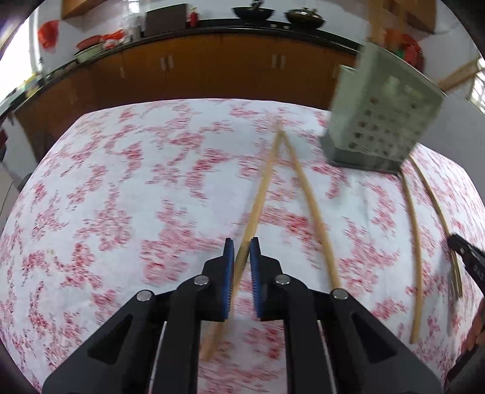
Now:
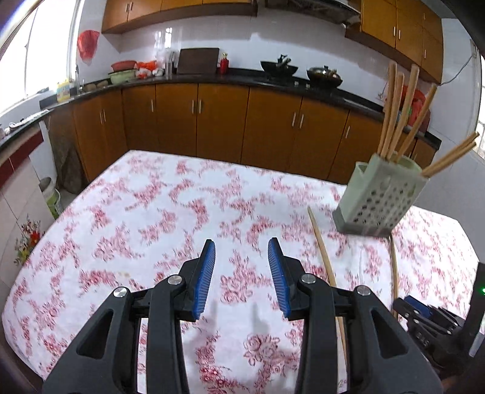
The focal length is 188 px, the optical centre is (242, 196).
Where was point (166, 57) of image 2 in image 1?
[131, 23]
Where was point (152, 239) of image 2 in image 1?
[77, 202]
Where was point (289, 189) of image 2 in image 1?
[255, 114]
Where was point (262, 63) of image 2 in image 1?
[234, 9]
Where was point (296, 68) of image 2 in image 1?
[271, 11]
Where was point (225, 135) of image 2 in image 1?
[201, 86]
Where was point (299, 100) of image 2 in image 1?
[277, 40]
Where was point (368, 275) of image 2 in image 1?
[378, 227]
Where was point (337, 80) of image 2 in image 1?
[318, 20]
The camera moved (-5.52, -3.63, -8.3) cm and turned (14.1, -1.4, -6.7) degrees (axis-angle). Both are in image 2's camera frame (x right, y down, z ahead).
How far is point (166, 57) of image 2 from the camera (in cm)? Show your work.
In image 1: (131, 23)
Lens distortion: too large to triangulate
Depth by eye: about 143.2 cm
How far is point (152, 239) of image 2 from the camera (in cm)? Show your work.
In image 1: (77, 202)
Lens distortion: too large to triangulate
Depth by eye: about 22.8 cm
